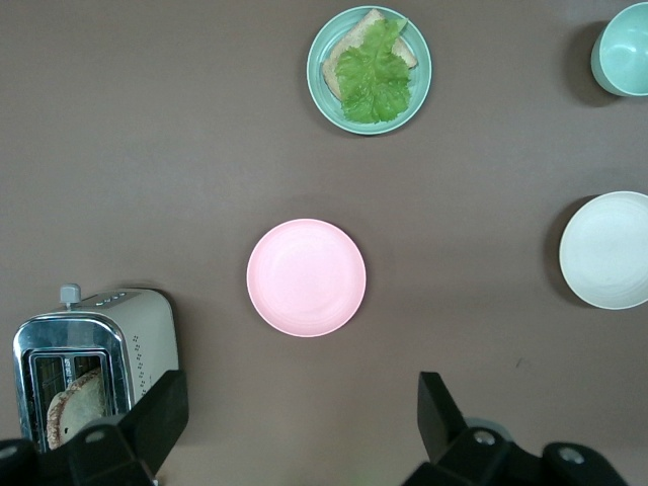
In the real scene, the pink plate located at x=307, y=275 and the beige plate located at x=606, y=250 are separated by 0.51 m, point to point.
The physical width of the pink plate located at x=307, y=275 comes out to 0.20 m.
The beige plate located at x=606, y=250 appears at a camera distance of 0.65 m.
